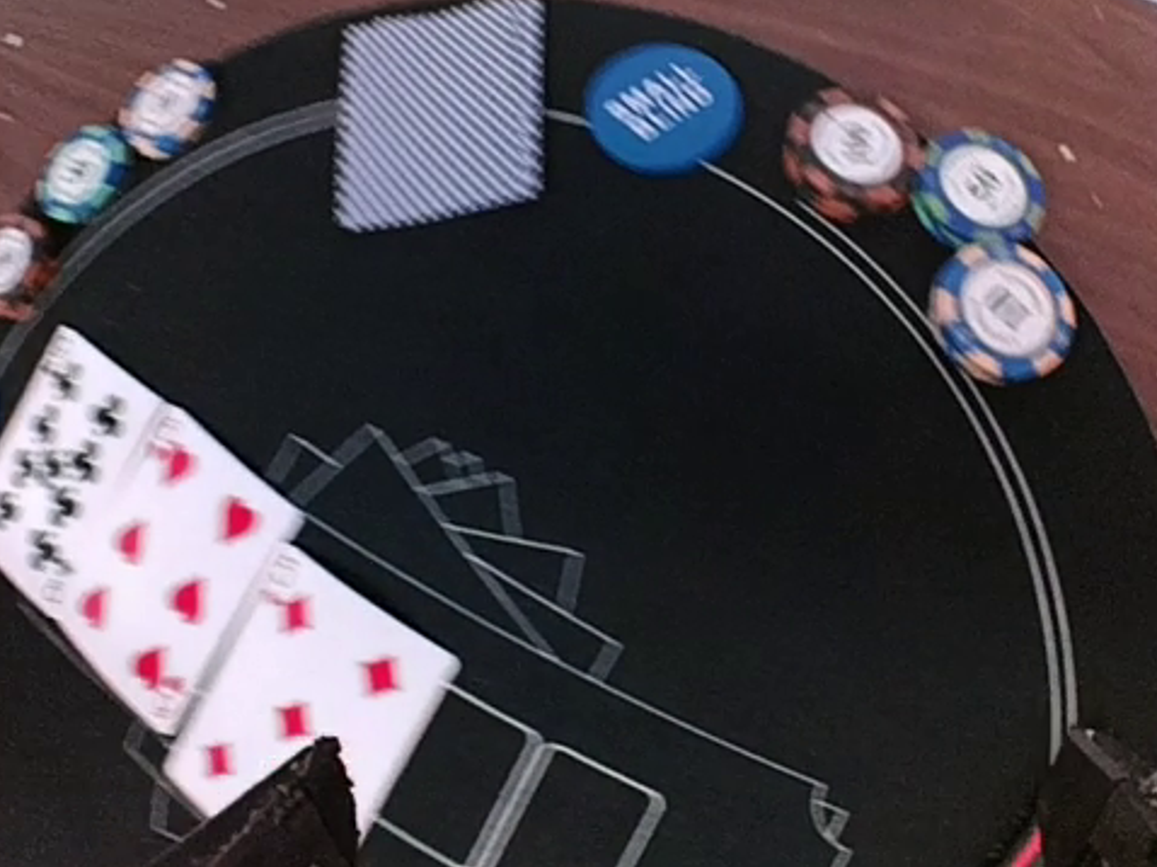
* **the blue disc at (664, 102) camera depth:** 25.2 centimetres
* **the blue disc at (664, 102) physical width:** 4.9 centimetres
